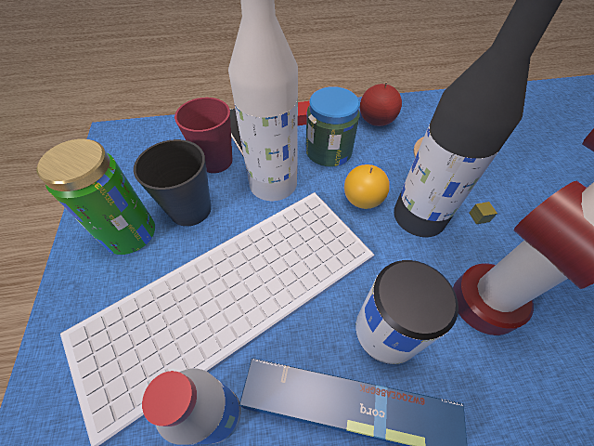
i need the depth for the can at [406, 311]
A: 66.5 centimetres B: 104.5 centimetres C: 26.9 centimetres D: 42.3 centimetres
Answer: C: 26.9 centimetres
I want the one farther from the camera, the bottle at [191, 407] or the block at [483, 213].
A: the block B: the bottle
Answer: A: the block
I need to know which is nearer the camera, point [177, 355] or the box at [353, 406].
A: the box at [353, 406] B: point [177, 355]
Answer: A: the box at [353, 406]
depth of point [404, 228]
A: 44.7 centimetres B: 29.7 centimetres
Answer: A: 44.7 centimetres
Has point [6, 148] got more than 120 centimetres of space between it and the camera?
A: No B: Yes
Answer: B: Yes
